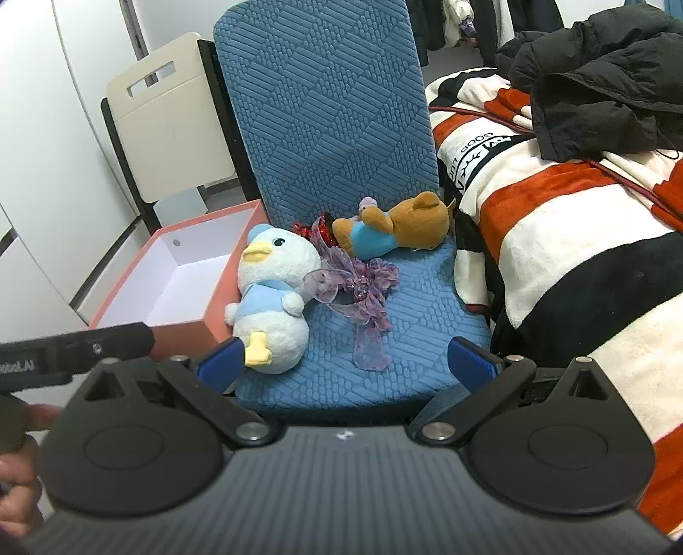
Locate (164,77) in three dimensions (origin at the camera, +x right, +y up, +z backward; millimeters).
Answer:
(-391, 412, -503)

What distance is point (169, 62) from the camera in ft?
1.591

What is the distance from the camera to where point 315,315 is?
498 mm

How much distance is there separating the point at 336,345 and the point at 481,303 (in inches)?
8.30

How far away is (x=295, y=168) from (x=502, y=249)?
0.396 m

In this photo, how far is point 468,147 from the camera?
0.496 m

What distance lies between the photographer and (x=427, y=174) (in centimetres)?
54.6

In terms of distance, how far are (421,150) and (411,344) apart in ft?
1.101

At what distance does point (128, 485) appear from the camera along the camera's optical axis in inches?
1.33

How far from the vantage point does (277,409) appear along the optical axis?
38.2cm

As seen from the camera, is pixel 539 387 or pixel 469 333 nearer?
pixel 539 387

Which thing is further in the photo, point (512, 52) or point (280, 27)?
point (512, 52)

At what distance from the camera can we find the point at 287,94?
0.497 meters

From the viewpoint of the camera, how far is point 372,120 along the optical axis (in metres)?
0.508

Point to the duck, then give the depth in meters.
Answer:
[273,295], 0.399 meters

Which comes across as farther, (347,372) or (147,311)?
(147,311)

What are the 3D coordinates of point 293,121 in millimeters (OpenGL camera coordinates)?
(-97, 268, -524)

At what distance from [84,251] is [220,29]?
0.617 m
